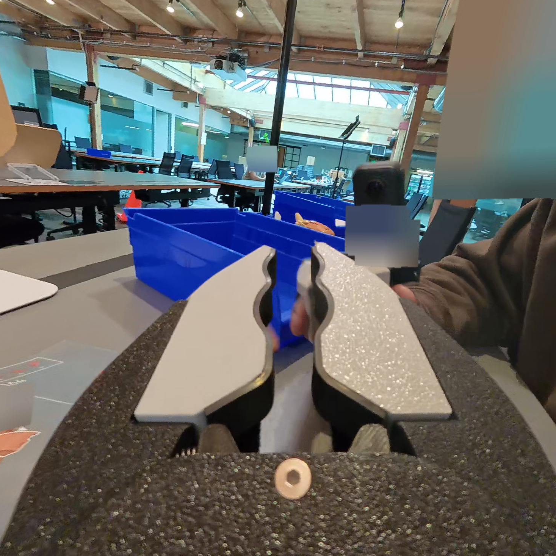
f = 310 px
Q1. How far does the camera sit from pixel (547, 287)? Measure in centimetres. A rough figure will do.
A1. Its depth is about 30 centimetres.

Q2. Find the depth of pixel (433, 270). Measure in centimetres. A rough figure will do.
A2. It's 40 centimetres away.

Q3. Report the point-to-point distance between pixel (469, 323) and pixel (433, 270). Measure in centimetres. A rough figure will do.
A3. About 8 centimetres apart.

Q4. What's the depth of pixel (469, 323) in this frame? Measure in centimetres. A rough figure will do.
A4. Looks like 36 centimetres.

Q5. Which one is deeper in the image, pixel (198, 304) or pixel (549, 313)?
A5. Pixel (549, 313).

